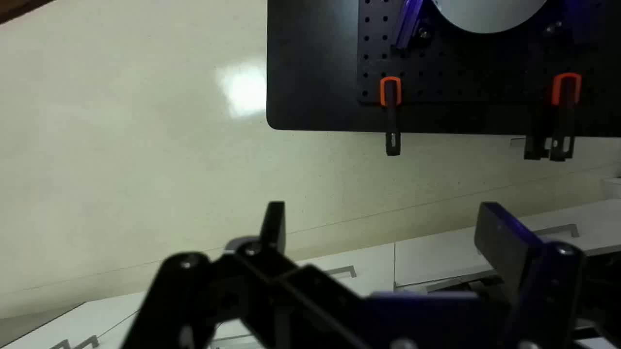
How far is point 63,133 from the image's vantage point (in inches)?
63.12

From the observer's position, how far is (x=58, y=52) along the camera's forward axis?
1.550m

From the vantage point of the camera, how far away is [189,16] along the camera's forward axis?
1.394 metres

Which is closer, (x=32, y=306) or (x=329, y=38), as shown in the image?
(x=329, y=38)

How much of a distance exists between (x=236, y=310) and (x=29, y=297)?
86.72 inches

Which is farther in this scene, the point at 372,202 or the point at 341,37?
the point at 372,202

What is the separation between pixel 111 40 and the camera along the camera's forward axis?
58.48 inches

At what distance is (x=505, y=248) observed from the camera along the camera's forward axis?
13.6 cm

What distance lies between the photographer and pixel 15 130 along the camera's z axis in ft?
5.412

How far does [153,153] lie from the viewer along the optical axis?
1.535 meters

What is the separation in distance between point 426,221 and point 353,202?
28.1 cm

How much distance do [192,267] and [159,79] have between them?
5.114ft

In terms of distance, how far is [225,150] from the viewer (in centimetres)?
147.9

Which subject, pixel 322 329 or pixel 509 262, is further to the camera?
pixel 509 262

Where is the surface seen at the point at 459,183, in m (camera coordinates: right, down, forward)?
(0.523, 0.025, 1.271)

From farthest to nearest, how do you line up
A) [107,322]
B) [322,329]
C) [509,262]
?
[107,322], [509,262], [322,329]

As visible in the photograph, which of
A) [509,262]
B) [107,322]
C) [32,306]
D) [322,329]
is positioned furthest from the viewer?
[32,306]

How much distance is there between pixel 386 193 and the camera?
1355 mm

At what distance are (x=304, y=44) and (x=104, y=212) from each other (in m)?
1.355

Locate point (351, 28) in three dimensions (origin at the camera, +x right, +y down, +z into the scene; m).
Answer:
(0.077, -0.293, 0.707)

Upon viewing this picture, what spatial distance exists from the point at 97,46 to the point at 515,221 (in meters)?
1.780

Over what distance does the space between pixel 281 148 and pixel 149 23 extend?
0.731m

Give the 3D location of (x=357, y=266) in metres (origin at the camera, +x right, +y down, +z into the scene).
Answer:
(0.141, 0.285, 1.127)
